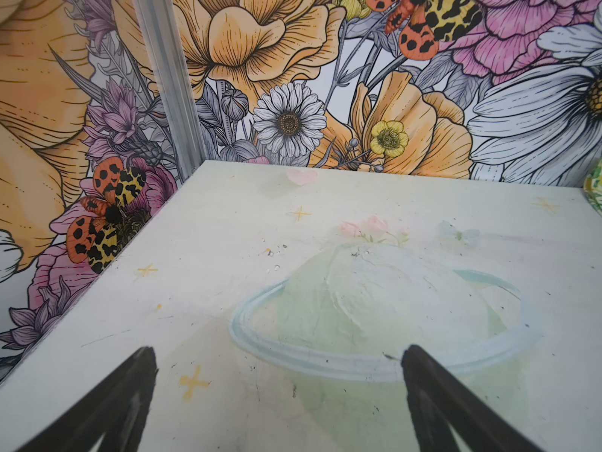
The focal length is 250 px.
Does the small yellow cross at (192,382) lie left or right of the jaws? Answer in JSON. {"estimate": "left"}
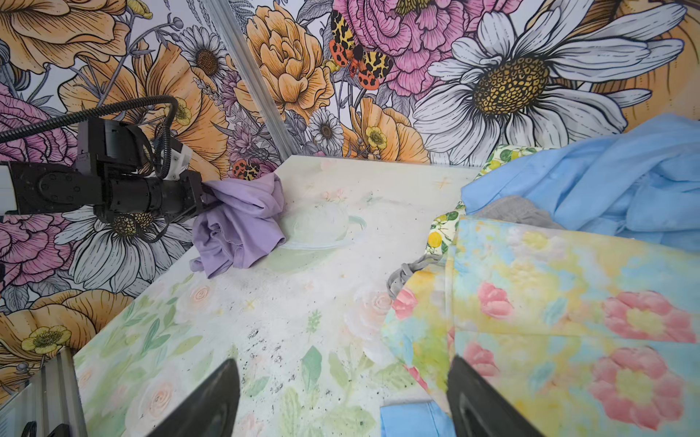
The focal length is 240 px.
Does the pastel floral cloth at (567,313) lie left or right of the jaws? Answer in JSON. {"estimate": "right"}
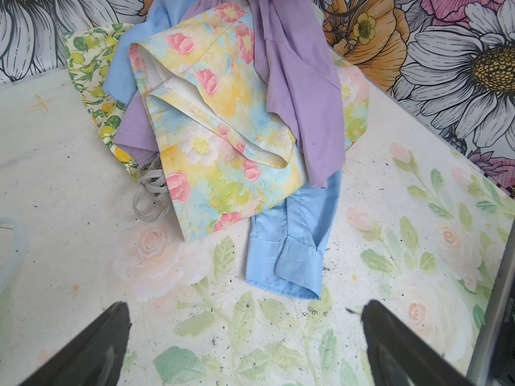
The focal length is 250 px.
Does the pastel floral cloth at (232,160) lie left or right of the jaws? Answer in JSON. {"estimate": "left"}
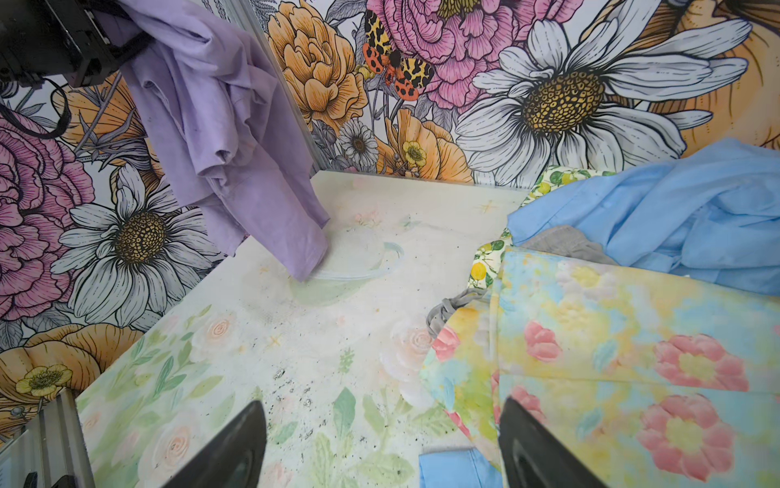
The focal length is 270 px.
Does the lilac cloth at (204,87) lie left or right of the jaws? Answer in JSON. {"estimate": "left"}
